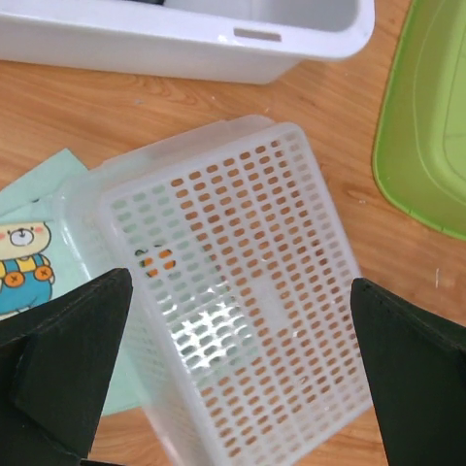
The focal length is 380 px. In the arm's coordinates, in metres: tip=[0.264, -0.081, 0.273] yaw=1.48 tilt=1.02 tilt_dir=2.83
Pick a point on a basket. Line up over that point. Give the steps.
Basket: pixel (218, 216)
Where the gripper would land: (174, 278)
Offset right in the image ≈ 0.036 m
Offset up in the image ≈ 0.054 m
Image right, in the arm's axes = (cos(yaw), sin(yaw)) = (cos(1.48), sin(1.48)) = (0.091, 0.996)
Image up, in the arm's axes = (-sin(yaw), cos(yaw)) = (-0.996, 0.091)
Move = offset right × image right + offset up × image up = 0.036 × (0.091, 0.996) + 0.054 × (-0.996, 0.091) = (-0.051, 0.041) m
New position = tip + move = (0.264, -0.081) + (-0.051, 0.041) = (0.213, -0.040) m
Distance to move = √((-0.051)² + 0.041²) = 0.065 m
Lined up already (within 0.02 m)? 0.065 ≥ 0.02, so no
